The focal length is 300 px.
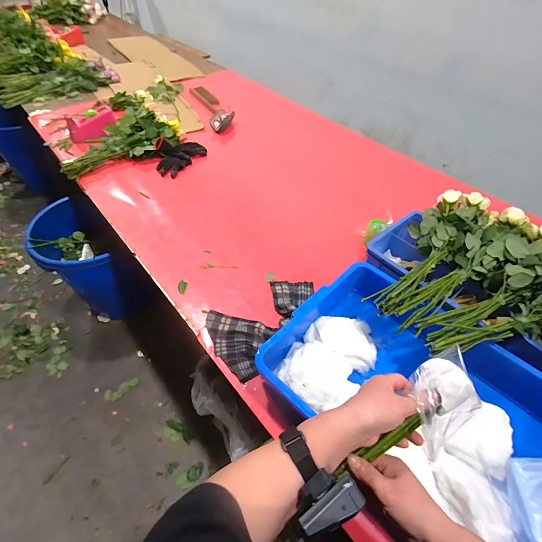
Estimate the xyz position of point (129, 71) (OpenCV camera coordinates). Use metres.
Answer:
(-0.925, -1.309, 1.943)

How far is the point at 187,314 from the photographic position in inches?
31.39

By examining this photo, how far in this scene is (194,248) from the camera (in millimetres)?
983

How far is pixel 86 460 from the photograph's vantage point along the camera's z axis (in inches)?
47.86

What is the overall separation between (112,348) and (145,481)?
25.37 inches

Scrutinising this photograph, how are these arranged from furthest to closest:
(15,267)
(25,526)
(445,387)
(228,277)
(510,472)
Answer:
(15,267) → (25,526) → (228,277) → (510,472) → (445,387)

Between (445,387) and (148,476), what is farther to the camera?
(148,476)

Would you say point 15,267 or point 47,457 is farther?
point 15,267

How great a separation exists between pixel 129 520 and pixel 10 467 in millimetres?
565

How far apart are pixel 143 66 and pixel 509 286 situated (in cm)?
236.7

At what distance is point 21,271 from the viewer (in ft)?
6.324

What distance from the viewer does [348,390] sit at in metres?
0.608

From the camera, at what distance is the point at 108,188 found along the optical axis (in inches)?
45.59

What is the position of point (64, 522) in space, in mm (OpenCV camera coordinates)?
(-771, 940, 1108)

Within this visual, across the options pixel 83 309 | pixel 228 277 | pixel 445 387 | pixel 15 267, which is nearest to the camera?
pixel 445 387

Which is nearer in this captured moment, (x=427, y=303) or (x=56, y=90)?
(x=427, y=303)

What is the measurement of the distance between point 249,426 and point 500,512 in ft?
1.848

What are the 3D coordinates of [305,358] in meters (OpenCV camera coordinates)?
(0.073, 0.187, 0.633)

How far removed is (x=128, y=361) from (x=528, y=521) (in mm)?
1538

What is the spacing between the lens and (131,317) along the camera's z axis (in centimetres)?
161.0

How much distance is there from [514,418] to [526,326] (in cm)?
22.0

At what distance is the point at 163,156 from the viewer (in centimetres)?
128.9

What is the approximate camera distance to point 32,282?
184.5 cm
